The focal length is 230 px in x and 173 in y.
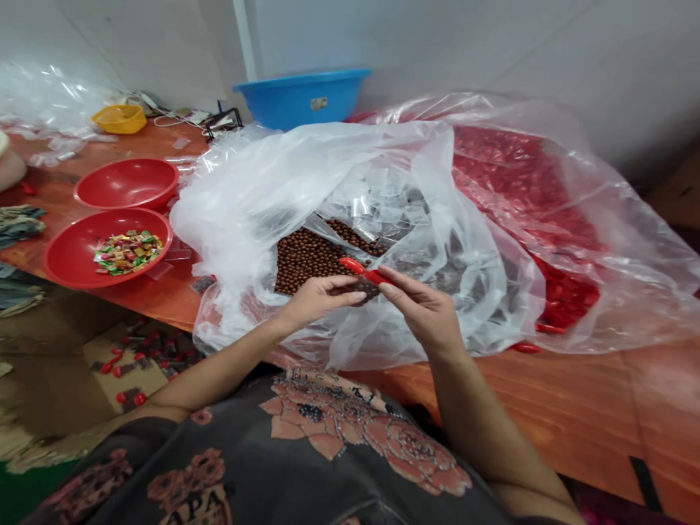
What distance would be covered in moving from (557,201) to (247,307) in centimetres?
78.1

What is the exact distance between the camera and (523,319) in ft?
1.385

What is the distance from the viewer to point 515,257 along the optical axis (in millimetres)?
456

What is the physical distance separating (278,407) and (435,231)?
16.15 inches

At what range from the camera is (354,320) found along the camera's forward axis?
1.142ft

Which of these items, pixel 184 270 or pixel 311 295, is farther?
pixel 184 270

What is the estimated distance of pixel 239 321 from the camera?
347 mm

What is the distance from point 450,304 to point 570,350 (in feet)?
1.195

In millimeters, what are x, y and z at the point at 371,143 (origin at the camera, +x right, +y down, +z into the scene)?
(30, -257, 396)

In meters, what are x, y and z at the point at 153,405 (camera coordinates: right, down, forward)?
(-0.227, 0.222, 0.219)

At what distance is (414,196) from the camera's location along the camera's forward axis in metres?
0.535

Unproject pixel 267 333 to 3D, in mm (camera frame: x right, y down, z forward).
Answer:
(-100, 113, 259)

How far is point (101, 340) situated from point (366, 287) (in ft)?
3.182

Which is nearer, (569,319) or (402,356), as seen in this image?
(402,356)

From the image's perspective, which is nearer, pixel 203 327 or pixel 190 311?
pixel 203 327

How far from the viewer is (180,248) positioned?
18.20 inches

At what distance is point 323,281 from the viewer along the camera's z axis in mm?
298

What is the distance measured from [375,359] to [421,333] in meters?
0.122

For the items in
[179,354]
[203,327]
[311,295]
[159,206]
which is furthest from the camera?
[179,354]

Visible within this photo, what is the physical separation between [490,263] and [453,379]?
224 mm

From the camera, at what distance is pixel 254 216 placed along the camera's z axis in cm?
32.1

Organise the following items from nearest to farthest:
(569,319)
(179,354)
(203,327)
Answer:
(203,327), (569,319), (179,354)

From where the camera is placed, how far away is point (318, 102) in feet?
1.582
